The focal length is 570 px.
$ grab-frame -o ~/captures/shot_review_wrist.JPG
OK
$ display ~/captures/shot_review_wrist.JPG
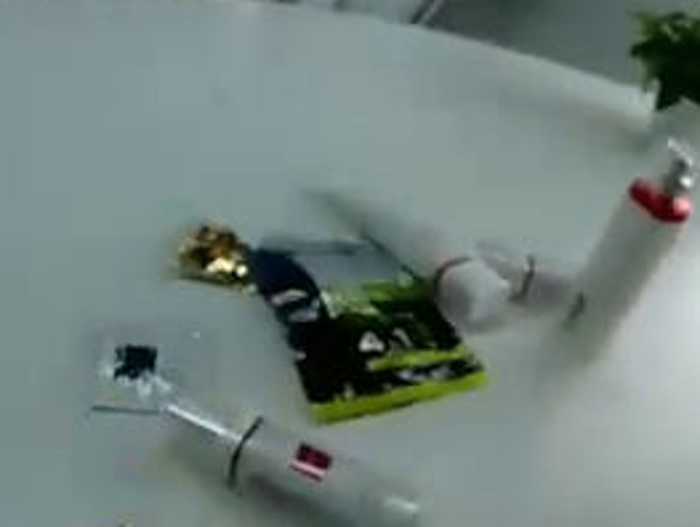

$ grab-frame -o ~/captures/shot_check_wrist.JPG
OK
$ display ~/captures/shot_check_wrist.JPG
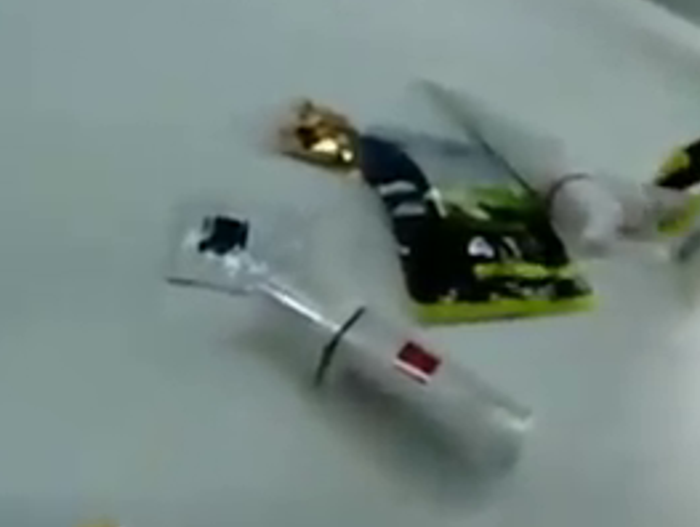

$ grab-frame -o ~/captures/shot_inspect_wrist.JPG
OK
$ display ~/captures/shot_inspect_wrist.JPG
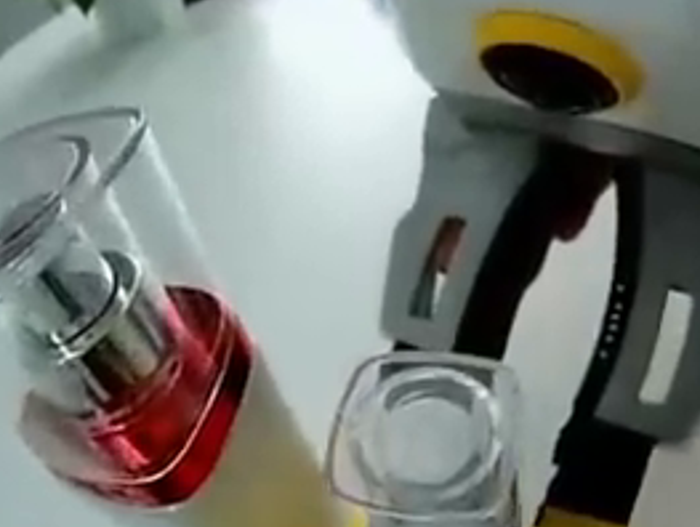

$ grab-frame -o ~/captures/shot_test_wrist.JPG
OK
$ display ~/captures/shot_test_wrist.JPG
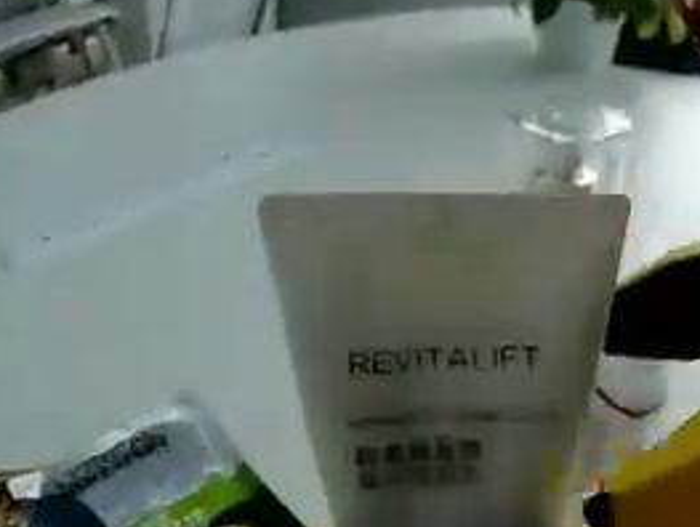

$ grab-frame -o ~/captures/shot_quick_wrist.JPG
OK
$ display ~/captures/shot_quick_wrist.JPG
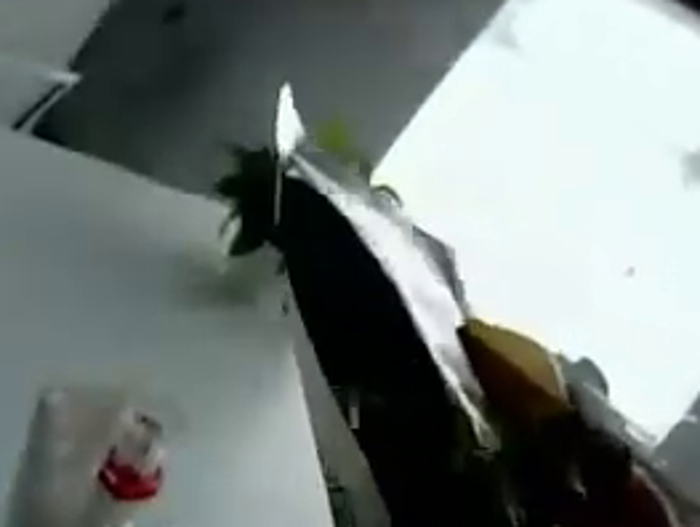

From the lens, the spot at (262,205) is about 102.4 cm away.
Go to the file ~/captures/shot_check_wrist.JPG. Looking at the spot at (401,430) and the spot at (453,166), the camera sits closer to the spot at (401,430).
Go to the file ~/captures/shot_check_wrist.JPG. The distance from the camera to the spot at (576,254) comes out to 32.9 cm.
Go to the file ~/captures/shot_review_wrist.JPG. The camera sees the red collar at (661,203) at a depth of 31.2 cm.
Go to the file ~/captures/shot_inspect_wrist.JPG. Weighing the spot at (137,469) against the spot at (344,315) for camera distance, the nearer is the spot at (137,469).
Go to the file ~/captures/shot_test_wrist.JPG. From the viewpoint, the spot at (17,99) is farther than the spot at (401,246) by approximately 322.9 cm.
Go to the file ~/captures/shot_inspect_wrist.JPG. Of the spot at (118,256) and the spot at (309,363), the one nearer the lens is the spot at (118,256).
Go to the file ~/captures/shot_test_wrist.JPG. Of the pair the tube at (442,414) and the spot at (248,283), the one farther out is the spot at (248,283).
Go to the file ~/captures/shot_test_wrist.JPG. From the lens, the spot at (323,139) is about 58.9 cm away.
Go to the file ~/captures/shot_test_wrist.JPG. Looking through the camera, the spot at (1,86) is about 327.9 cm away.
